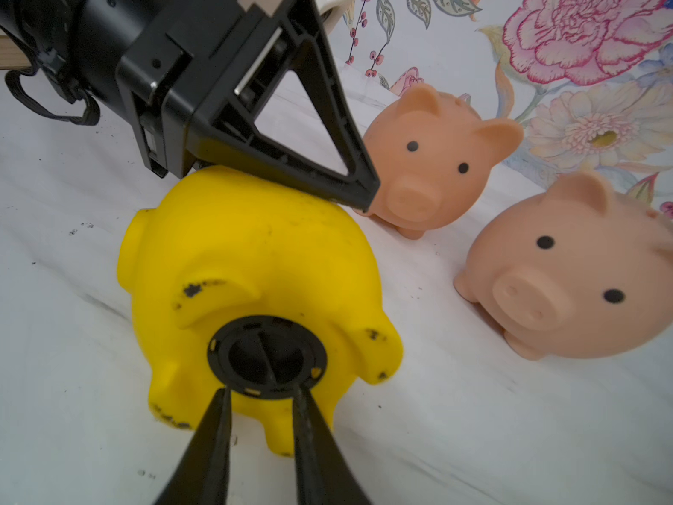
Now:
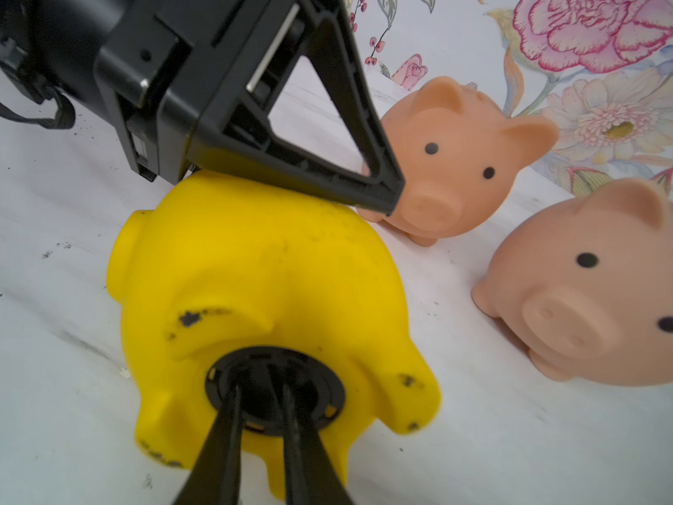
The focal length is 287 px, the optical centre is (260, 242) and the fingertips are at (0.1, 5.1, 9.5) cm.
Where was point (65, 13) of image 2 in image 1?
[97, 30]
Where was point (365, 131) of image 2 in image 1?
[343, 136]
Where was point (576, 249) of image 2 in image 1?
[536, 233]
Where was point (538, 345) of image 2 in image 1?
[509, 323]
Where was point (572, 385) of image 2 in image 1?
[543, 362]
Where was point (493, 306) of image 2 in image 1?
[471, 292]
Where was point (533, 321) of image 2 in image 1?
[502, 300]
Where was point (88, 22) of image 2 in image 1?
[114, 37]
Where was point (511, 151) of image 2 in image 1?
[483, 149]
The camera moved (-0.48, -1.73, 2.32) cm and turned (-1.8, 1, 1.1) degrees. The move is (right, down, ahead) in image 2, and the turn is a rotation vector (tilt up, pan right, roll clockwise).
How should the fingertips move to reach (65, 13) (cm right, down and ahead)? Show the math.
Same point in image 1: (97, 30)
Lens distortion: small, but non-square pixels can throw off triangulation
Estimated depth ~ 8.1 cm
Right of the camera ~ -5.6 cm
Down from the camera ~ -6.0 cm
Offset = (right, down, depth) - fingertips = (-5.6, -6.0, 8.1) - (0.1, 5.1, 9.5) = (-5.7, -11.1, -1.4) cm
Would the fingertips close on that exact spot? no
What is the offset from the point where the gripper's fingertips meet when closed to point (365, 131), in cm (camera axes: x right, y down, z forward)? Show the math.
Same point in image 1: (343, 136)
Lens distortion: small
Corrected for the turn = (343, 136) rotated by (1.8, -1, -1.1) degrees = (336, 125)
Disparity in x = 336 - 365 = -29 px
Pixels from centre = 336 - 260 = 76 px
Depth = (focal length * move right - pixels from centre * move ahead) / disparity = (287 * (-0.48) - 76 * 2.32) / (-29) = (-137.76 - 176.32) / (-29) = -314.08 / (-29) = 10.8 cm
Right of the camera ~ 4.0 cm
Down from the camera ~ -3.9 cm
Offset = (right, down, depth) - fingertips = (4.0, -3.9, 10.8) - (0.1, 5.1, 9.5) = (3.9, -9.0, 1.3) cm
Would the fingertips close on that exact spot? no
